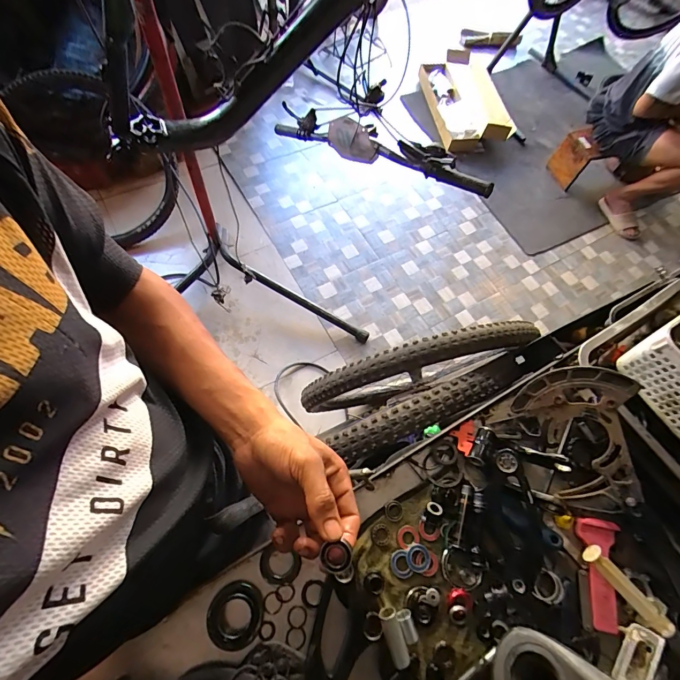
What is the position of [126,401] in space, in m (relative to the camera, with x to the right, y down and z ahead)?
(-0.178, 0.051, 0.306)

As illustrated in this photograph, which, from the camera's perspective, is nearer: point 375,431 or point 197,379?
point 197,379

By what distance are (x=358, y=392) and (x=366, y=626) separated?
0.90m

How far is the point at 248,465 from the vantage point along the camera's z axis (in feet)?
1.12

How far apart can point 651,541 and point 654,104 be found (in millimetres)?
1616

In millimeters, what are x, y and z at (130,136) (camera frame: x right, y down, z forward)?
(-421, -408, 738)

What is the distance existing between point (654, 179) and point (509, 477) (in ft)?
5.85

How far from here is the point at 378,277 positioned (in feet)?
5.41

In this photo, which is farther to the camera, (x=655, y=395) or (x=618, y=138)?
(x=618, y=138)

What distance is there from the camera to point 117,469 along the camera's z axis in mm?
265

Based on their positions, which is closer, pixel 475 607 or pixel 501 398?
pixel 475 607

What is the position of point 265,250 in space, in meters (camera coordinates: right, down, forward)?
(-0.335, -0.403, 1.649)

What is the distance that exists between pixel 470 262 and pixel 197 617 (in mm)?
1655

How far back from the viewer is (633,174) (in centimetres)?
172.1

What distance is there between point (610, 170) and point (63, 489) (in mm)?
2521

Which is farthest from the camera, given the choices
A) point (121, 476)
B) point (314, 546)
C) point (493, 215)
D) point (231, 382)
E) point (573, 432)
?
point (493, 215)

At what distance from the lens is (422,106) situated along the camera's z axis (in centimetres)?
207.0

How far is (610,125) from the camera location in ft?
5.21

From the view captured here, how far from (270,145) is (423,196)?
831mm

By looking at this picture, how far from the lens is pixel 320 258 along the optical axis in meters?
1.67

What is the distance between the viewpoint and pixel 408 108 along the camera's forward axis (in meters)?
2.16

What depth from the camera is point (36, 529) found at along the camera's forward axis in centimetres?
20.3

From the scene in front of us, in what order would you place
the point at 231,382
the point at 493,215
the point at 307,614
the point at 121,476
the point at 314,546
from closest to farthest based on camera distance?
1. the point at 121,476
2. the point at 314,546
3. the point at 231,382
4. the point at 307,614
5. the point at 493,215
